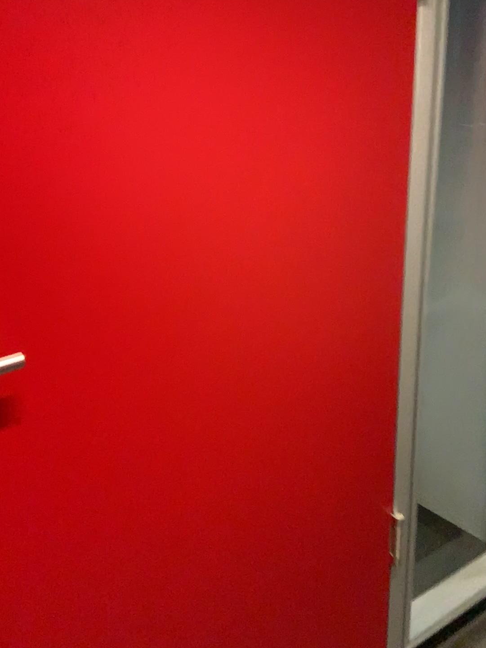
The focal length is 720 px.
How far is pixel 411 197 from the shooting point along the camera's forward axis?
1.31 m

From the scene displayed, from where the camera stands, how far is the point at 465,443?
206cm

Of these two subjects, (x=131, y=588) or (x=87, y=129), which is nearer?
(x=87, y=129)

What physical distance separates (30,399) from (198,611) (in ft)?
1.75

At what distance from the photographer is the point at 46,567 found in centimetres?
105

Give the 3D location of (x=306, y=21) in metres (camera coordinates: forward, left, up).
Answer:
(1.05, -0.10, 0.45)

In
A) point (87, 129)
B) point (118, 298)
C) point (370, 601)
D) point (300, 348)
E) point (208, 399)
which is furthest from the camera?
point (370, 601)

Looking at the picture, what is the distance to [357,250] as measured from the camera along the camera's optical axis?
1.26 m

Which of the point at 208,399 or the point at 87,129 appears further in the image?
the point at 208,399

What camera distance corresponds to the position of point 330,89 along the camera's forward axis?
3.68 feet

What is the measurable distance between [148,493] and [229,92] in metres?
0.61

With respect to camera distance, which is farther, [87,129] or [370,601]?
[370,601]

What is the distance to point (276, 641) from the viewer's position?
141 centimetres

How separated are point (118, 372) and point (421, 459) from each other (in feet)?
4.70

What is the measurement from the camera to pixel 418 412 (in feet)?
7.08

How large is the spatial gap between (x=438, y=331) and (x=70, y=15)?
1.49m

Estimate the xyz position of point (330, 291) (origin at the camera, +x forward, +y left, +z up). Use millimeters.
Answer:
(1243, -152, 57)

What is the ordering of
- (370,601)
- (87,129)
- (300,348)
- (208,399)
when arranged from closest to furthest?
1. (87,129)
2. (208,399)
3. (300,348)
4. (370,601)

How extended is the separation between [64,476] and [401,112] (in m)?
0.81

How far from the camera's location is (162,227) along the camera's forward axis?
1005mm

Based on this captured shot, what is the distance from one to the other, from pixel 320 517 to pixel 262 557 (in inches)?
5.6

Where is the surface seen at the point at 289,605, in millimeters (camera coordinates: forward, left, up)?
(1404, -91, -539)

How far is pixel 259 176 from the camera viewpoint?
1085 mm
